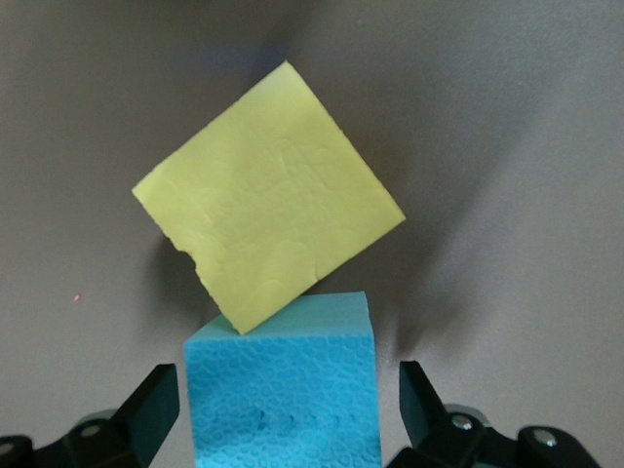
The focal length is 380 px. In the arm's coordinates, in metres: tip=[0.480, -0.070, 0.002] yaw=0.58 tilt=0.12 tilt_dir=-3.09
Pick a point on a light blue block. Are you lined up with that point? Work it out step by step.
Light blue block: at (283, 395)
Where the gripper would land: (289, 372)
Gap right in the picture ~ 0.007 m
Gap up in the picture ~ 0.014 m (as if seen from straight overhead; perspective puts the point's pixel below the landing spot)
Picture right, in the arm's axes = (cos(yaw), sin(yaw)) = (cos(0.58), sin(0.58)) = (0.836, 0.548)
Picture up, in the arm's axes = (-sin(yaw), cos(yaw)) = (-0.548, 0.836)
Move = gap right * picture right + gap up * picture up = 0.007 * (0.836, 0.548) + 0.014 * (-0.548, 0.836) = (-0.002, 0.016) m
Target = tip + move = (0.480, -0.070) + (-0.002, 0.016) = (0.478, -0.054) m
Distance to move = sqrt((-0.002)**2 + 0.016**2) = 0.016 m
Lined up (within 0.02 m)? 0.016 < 0.02, so yes
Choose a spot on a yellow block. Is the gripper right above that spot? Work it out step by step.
Yellow block: at (267, 197)
Where the gripper would land: (289, 372)
Gap right in the picture ~ 0.003 m
Gap up in the picture ~ 0.074 m
Picture right, in the arm's axes = (cos(yaw), sin(yaw)) = (cos(0.58), sin(0.58)) = (0.836, 0.548)
Picture up, in the arm's axes = (-sin(yaw), cos(yaw)) = (-0.548, 0.836)
Move = gap right * picture right + gap up * picture up = 0.003 * (0.836, 0.548) + 0.074 * (-0.548, 0.836) = (-0.038, 0.064) m
Target = tip + move = (0.480, -0.070) + (-0.038, 0.064) = (0.442, -0.006) m
Distance to move = sqrt((-0.038)**2 + 0.064**2) = 0.074 m
Lined up (within 0.02 m)? 0.074 >= 0.02, so no
